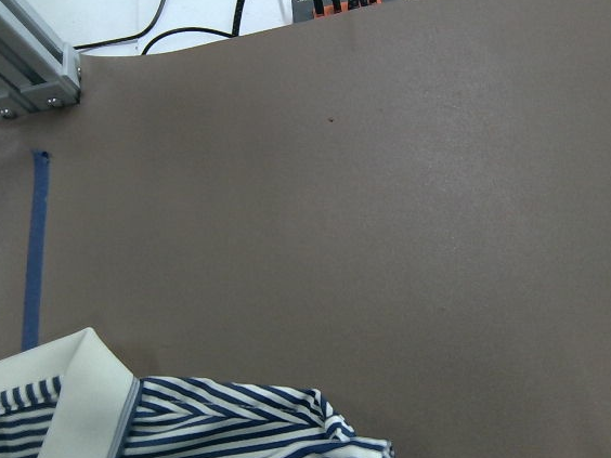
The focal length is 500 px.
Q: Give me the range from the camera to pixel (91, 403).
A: 25.7 centimetres
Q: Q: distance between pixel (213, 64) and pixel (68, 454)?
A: 24.0 centimetres
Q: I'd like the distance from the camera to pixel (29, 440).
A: 26.0 centimetres
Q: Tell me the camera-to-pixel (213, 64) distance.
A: 32.9 centimetres
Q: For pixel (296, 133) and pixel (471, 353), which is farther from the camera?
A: pixel (296, 133)
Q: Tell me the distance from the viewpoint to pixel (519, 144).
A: 27.6 centimetres
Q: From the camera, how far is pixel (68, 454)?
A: 25.2 centimetres
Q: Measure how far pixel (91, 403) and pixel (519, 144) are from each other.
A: 26.6 centimetres
